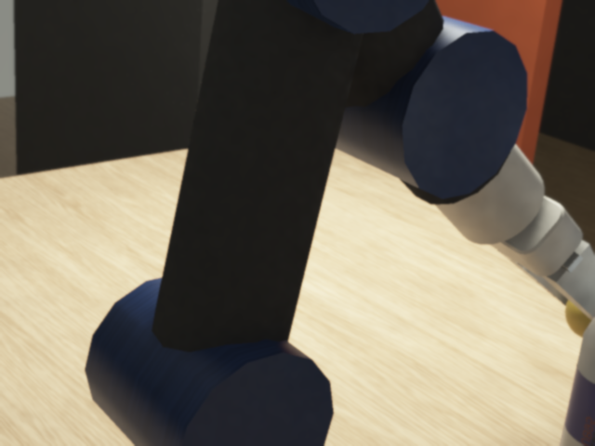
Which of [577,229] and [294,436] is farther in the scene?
[577,229]

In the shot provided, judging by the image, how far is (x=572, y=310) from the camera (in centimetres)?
81.4

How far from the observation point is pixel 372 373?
3.030 feet

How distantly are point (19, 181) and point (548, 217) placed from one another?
80.9 cm

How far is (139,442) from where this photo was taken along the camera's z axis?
574 mm

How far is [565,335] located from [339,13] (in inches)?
24.84

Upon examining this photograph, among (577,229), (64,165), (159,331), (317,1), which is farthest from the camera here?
(64,165)

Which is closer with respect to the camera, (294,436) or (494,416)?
(294,436)

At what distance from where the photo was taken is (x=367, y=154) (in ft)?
2.05

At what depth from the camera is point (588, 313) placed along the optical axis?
758 millimetres

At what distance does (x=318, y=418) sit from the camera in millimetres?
585

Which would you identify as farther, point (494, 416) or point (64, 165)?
point (64, 165)

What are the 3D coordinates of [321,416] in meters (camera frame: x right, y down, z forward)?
(0.014, 0.112, 0.586)

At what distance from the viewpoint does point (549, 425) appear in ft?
2.85

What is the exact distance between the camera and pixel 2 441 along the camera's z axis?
77.9cm

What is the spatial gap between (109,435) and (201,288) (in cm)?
30.0

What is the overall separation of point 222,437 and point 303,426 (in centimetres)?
5.6

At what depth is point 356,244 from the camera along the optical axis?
1.21m

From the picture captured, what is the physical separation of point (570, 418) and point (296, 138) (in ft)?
1.12

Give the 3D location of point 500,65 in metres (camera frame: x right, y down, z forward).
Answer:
(0.122, -0.094, 0.609)

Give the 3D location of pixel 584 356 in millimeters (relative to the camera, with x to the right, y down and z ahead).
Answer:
(201, 94, 714)

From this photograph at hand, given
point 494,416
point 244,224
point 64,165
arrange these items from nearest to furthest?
point 244,224 → point 494,416 → point 64,165

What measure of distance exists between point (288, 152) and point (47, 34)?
1822 mm
